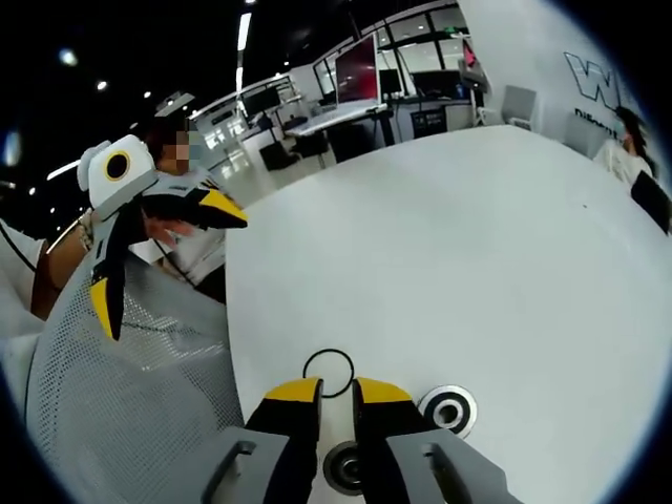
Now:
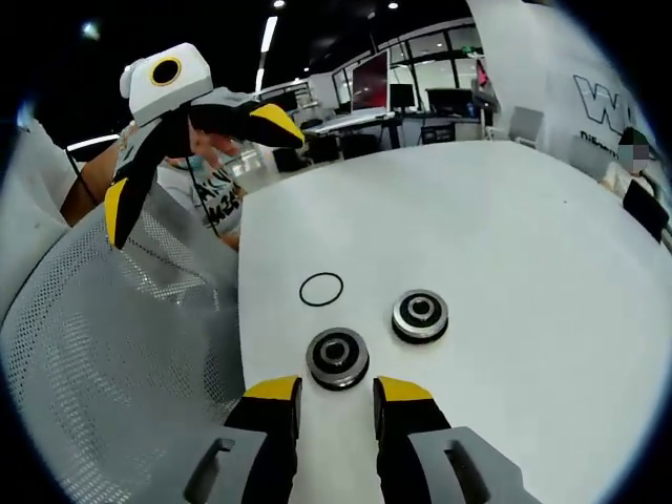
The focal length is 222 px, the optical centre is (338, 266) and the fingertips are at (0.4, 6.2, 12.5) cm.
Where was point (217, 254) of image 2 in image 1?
[203, 311]
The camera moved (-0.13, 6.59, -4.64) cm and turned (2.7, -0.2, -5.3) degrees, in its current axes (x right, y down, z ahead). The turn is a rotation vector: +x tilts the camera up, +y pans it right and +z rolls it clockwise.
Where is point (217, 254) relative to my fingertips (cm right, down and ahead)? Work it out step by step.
Match in image 1: (203, 311)
Lens distortion: too large to triangulate
Depth ≈ 27.4 cm
Right of the camera ≈ -16.6 cm
Down from the camera ≈ -1.6 cm
Offset = (right, down, depth) − fingertips = (-16.6, -1.6, 27.4) − (0.4, 6.2, 12.5) = (-17.0, -7.8, 14.9) cm
Between the fingers? no
